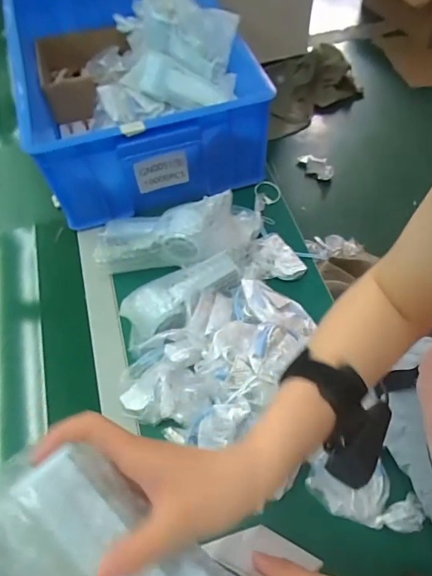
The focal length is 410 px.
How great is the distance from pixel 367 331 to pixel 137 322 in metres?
0.294

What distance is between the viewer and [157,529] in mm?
215

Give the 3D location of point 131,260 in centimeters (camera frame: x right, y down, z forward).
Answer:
(-11.9, -3.8, 58.7)

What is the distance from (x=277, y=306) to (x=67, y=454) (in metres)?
0.351

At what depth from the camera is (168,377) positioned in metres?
0.469

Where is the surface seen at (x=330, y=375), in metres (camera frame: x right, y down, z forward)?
(0.083, 0.064, 0.291)

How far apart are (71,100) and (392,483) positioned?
0.807 metres

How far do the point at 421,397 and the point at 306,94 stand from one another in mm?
1883

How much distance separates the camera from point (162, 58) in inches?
27.13

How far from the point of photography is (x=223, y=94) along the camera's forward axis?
68.1 centimetres

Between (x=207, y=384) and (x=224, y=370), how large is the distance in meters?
0.025

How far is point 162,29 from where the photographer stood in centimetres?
68.3

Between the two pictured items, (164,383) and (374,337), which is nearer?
(374,337)

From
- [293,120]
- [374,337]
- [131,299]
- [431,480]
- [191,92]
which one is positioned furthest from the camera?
[293,120]

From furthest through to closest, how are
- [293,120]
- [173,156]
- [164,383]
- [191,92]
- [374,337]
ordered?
[293,120]
[191,92]
[173,156]
[164,383]
[374,337]

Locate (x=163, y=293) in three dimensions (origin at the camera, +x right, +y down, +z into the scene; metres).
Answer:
(-0.067, 0.008, 0.524)

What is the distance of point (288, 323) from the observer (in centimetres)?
50.7

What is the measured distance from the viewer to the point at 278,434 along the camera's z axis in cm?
26.3

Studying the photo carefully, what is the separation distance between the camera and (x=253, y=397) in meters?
0.445

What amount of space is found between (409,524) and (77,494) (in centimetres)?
35.4

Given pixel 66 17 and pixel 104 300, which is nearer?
pixel 104 300

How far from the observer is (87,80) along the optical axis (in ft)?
2.435

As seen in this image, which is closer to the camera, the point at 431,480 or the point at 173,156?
the point at 431,480
